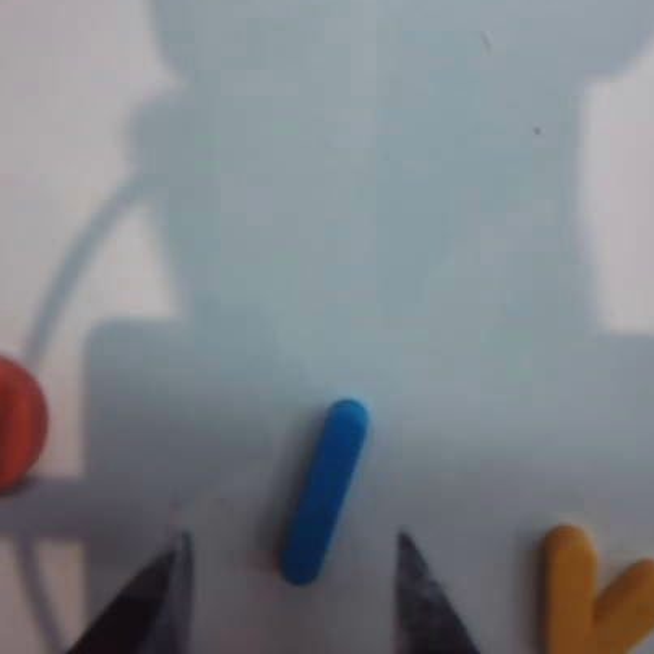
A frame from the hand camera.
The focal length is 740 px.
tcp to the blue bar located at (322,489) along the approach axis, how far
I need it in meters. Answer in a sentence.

Projected onto the approach axis, the distance from the fingertips to the blue bar located at (322,489) comes to 0.021 meters.

